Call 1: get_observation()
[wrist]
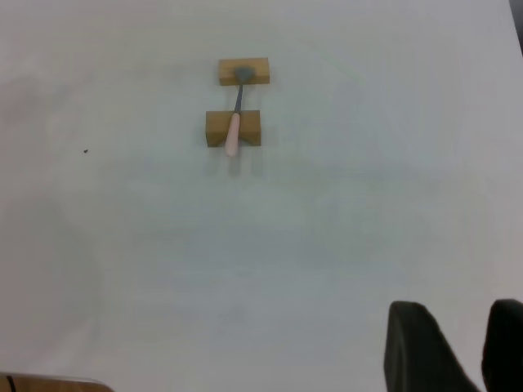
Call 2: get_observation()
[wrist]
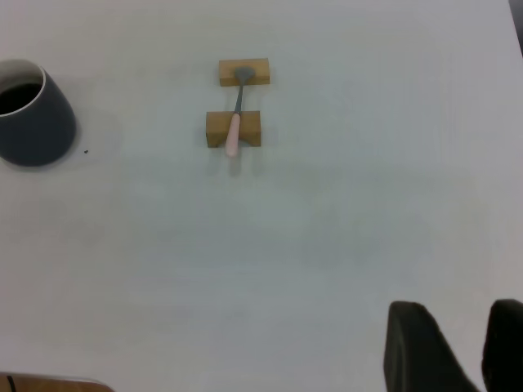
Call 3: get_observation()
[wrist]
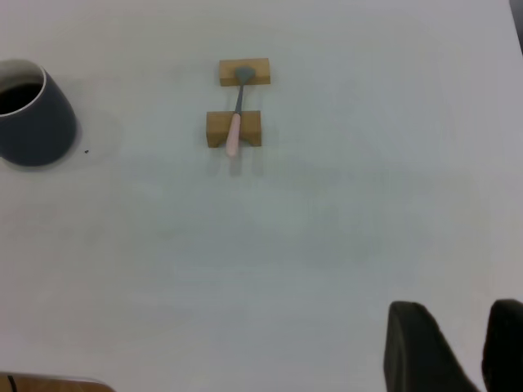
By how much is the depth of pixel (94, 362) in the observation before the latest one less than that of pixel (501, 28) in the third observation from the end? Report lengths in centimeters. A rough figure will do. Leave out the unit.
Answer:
19
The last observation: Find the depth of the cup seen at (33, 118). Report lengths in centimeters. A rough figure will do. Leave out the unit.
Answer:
49
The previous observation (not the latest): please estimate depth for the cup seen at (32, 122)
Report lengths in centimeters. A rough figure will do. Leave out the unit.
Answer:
49
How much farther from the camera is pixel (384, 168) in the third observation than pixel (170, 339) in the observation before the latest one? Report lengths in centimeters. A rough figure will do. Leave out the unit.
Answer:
8
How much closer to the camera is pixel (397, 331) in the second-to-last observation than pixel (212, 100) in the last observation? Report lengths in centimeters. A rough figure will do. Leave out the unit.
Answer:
48
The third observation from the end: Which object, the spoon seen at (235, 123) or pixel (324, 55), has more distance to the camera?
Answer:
pixel (324, 55)
